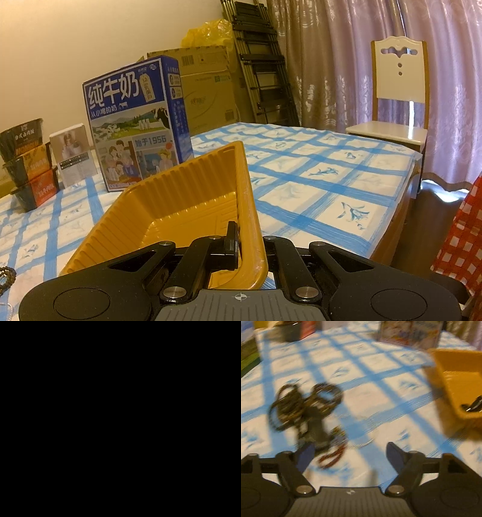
What's the straight distance from the yellow plastic tray at (474, 382) over to the spot at (388, 375) in inches? Round it. Answer: 10
depth of the yellow plastic tray at (474, 382)
[inches] Round it. Answer: 14
In this image, which is closer: the spot at (423, 399) or the spot at (388, 375)? Answer: spot at (423, 399)
How far into the scene is the spot at (431, 330), counting from the camera in inches? Round it. Answer: 17
Estimate the real-world distance between the spot at (423, 399) and the spot at (381, 456). [inches] Round it. Answer: 7
Guess how far the spot at (244, 452) is from the lens. [inches] Round it. Answer: 7
How far is the spot at (378, 365) from me, looking through this camera in inches? Round it. Answer: 15
